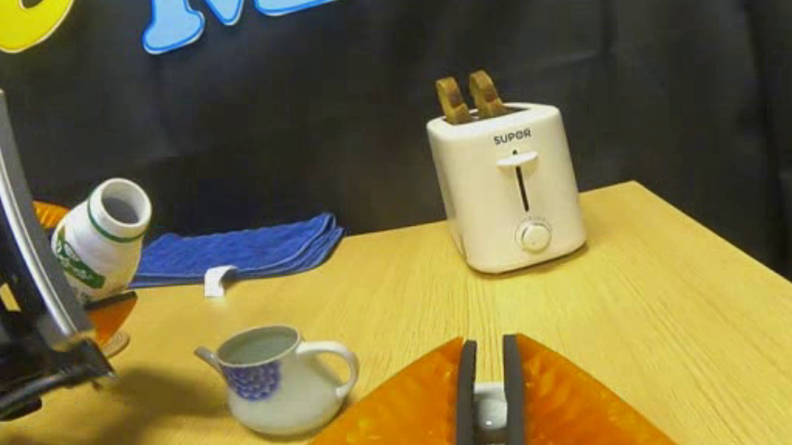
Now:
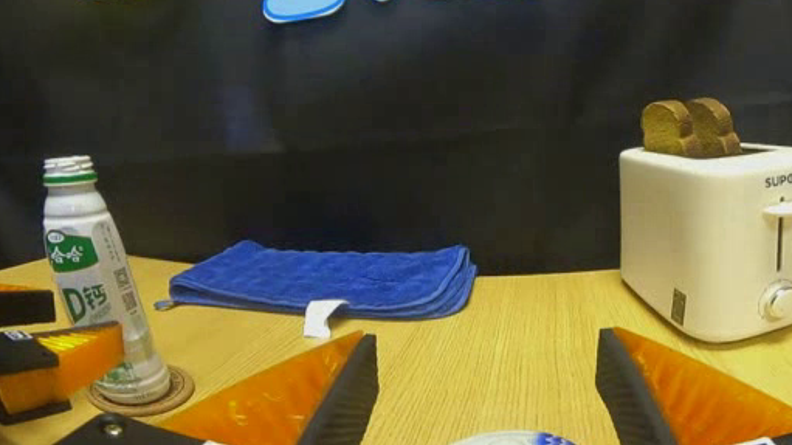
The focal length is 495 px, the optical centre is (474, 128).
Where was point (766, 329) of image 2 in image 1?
[534, 260]
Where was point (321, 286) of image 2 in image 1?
[219, 258]
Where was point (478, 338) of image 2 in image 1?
[329, 285]
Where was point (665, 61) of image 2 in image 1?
[473, 38]
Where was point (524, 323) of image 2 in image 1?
[365, 270]
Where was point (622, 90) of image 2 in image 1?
[436, 68]
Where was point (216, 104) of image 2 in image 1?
[122, 127]
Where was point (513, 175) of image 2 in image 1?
[355, 152]
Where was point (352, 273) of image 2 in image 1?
[243, 245]
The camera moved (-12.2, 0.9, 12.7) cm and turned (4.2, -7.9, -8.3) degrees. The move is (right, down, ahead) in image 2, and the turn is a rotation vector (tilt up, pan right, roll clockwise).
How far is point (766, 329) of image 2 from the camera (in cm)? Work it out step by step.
In image 1: (534, 260)
Lens distortion: too large to triangulate
Estimated depth ~ 28.8 cm
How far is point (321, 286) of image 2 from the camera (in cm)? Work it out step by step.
In image 1: (219, 258)
Lens distortion: too large to triangulate
Estimated depth ~ 44.6 cm
